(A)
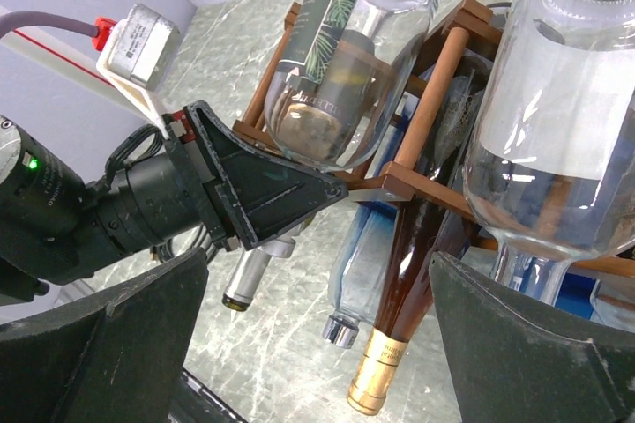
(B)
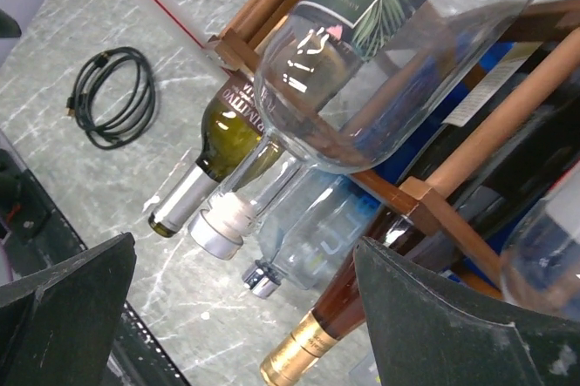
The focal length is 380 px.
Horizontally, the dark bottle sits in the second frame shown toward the right.
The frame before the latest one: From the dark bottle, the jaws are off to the left as seen in the photo.
